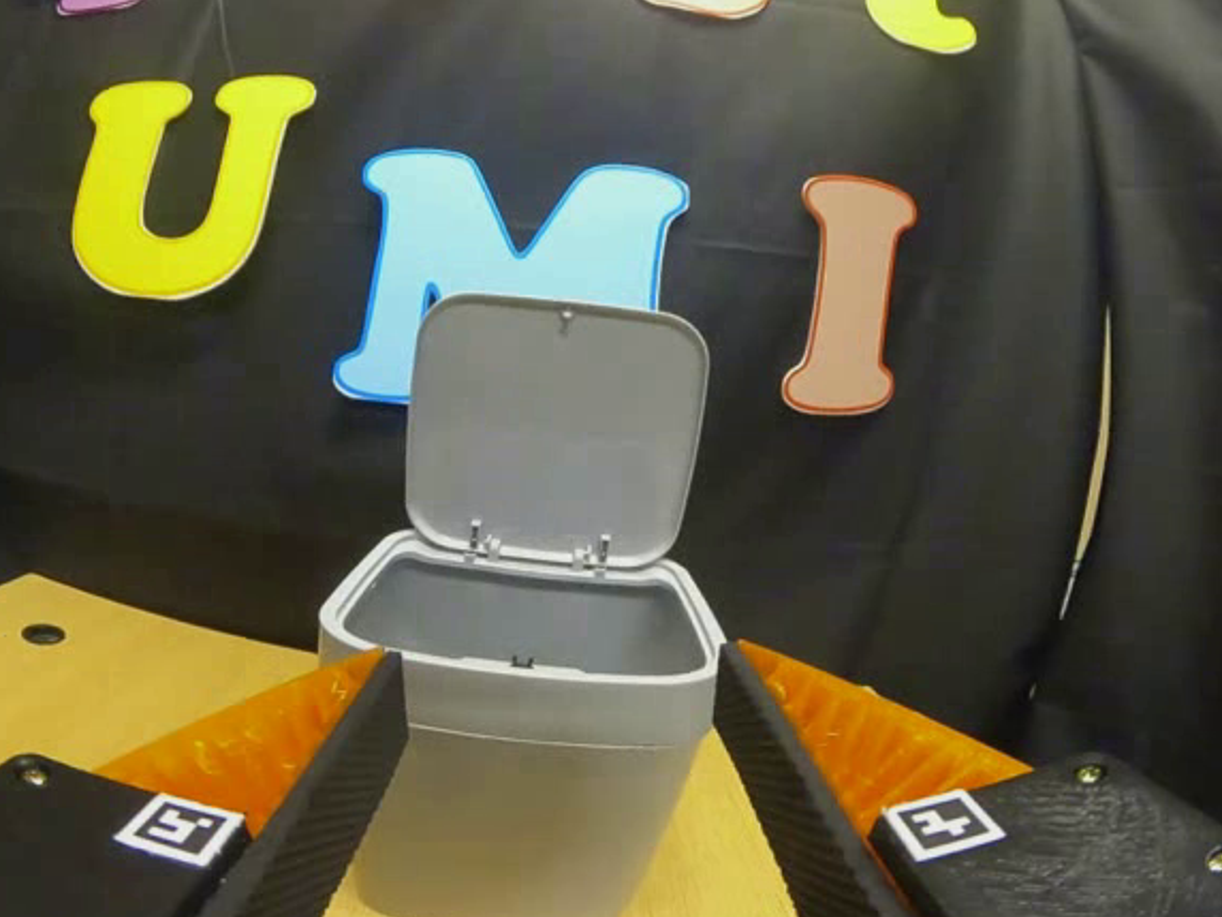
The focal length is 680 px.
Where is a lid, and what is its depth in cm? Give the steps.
Pixel: (558, 385)
Edge pixels: (409, 412), (695, 448)
Size in pixels = sqrt((695 - 409)^2 + (448 - 412)^2) = 288 px
True size ≈ 19.2 cm
Depth = focal length * true size / size in pixels = 680 * 19.2 / 288 = 45.3 cm
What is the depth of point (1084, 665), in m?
0.558
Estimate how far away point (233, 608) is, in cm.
67.2
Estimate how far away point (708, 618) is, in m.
0.354
